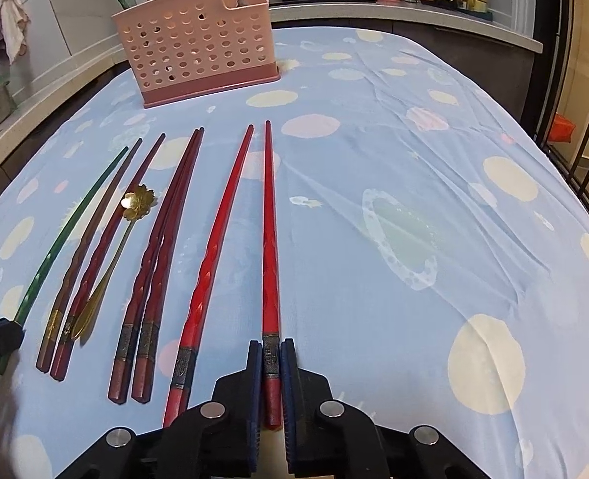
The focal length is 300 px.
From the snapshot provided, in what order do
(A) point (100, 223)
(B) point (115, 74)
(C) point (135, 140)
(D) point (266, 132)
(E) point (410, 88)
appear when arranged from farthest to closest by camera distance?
(B) point (115, 74) → (E) point (410, 88) → (C) point (135, 140) → (D) point (266, 132) → (A) point (100, 223)

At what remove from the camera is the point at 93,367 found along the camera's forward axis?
119 millimetres

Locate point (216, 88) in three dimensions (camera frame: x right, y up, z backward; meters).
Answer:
(-0.094, 0.192, -0.340)

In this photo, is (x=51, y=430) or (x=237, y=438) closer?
(x=237, y=438)

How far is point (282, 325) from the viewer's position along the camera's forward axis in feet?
0.429

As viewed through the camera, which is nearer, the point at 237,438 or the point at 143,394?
the point at 237,438

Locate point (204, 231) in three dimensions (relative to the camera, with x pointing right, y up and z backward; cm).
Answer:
(-5.3, 0.5, -17.5)

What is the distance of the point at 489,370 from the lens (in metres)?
0.105

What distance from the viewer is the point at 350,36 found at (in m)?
0.485

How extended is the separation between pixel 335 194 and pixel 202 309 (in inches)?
4.10

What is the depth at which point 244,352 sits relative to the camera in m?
0.123

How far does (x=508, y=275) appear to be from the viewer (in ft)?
0.448

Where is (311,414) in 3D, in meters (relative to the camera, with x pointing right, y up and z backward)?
(0.005, -0.045, -0.069)

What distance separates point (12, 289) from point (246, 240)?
19.9 centimetres

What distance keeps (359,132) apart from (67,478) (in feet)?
0.859

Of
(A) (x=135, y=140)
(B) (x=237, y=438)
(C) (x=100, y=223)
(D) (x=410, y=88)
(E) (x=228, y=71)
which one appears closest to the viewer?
(B) (x=237, y=438)

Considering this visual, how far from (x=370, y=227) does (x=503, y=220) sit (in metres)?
0.095

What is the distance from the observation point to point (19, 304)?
15.1 cm

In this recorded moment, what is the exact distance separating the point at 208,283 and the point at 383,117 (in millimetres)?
211

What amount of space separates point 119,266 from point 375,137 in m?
0.208

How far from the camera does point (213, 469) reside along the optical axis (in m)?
0.053

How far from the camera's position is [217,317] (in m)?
0.136

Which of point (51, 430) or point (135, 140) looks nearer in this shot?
point (51, 430)
